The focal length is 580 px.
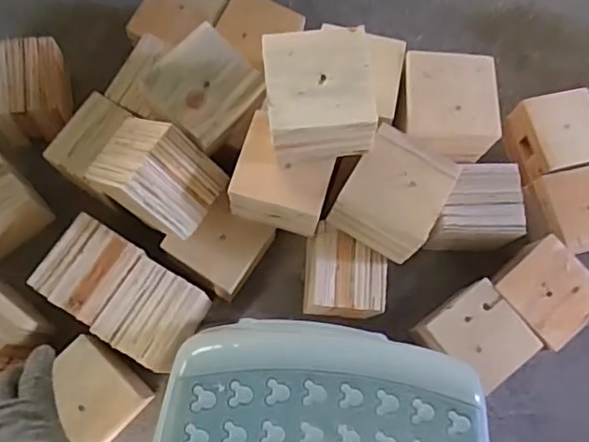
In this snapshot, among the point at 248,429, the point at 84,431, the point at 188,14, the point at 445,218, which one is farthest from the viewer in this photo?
the point at 188,14

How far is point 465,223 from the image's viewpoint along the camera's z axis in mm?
646

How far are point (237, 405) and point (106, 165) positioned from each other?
0.325 m

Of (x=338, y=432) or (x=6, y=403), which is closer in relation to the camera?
(x=338, y=432)

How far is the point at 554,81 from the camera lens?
0.783m

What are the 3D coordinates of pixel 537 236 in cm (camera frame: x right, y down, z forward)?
(28.5, 1.8, 68.3)

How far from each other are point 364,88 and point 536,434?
1.500ft

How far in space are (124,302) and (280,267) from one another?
0.194 m

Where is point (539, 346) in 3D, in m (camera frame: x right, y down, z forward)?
(0.260, 0.133, 0.619)

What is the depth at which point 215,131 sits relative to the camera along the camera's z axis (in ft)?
1.933

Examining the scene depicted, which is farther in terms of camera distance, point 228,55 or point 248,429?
point 228,55

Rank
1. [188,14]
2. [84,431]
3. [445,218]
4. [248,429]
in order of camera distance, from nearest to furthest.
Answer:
[248,429]
[84,431]
[445,218]
[188,14]

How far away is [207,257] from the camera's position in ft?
2.079

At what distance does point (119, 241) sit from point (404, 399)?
362 millimetres

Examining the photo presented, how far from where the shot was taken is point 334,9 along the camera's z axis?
808mm

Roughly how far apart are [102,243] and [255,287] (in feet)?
0.612

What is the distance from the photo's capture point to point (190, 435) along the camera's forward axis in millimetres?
370

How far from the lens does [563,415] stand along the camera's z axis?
2.249ft

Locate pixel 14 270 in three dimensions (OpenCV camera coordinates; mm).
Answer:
(-337, 59, 703)

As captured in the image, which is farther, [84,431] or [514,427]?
[514,427]

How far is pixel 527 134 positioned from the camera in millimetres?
704

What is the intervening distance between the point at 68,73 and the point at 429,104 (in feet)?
1.551

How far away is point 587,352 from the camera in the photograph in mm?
698
